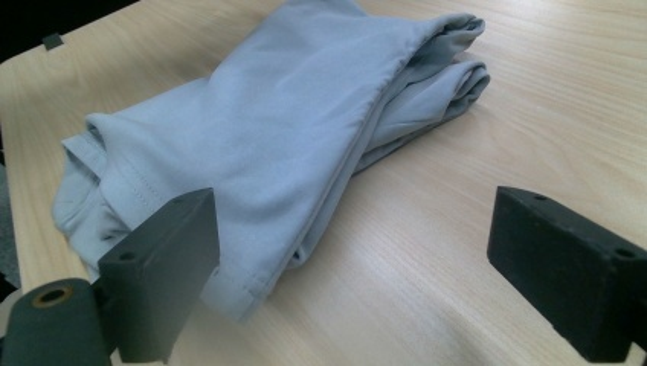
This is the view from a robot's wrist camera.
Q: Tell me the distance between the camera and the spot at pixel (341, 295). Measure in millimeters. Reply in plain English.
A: Close to 143 millimeters.
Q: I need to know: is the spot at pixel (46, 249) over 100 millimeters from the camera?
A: yes
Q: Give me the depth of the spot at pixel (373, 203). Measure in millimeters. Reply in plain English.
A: That's 169 millimeters.
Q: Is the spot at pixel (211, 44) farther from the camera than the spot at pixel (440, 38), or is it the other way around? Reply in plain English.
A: It's the spot at pixel (211, 44).
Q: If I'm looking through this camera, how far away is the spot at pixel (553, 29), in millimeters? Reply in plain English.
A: Estimated at 235 millimeters.
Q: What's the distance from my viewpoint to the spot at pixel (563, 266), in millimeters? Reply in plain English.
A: Close to 69 millimeters.
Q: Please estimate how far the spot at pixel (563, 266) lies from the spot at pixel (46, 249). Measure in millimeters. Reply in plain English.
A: Around 247 millimeters.
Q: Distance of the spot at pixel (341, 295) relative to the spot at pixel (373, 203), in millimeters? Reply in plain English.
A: About 49 millimeters apart.
